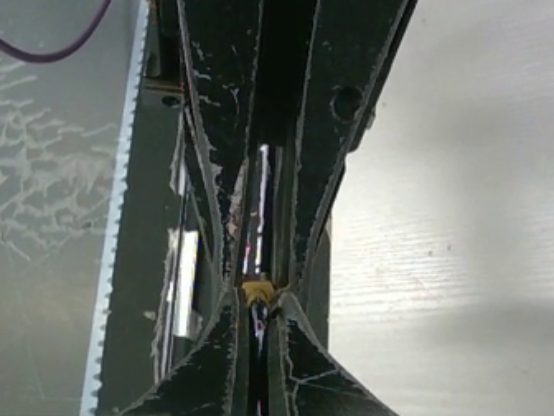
From the viewpoint of this photo, the spot at pixel 525,63 is 36.0 centimeters away.
The spot at pixel 5,246 is at a depth of 50.2 centimeters.
Seen from the camera, of the spot at pixel 213,344 and the spot at pixel 231,223 the further one is the spot at pixel 231,223.
The spot at pixel 231,223 and the spot at pixel 525,63 are 25.7 centimeters apart.
The spot at pixel 327,324 has a depth from the camera of 36.2 centimeters.
Seen from the camera, the spot at pixel 455,380 lies at a depth of 31.9 centimeters.
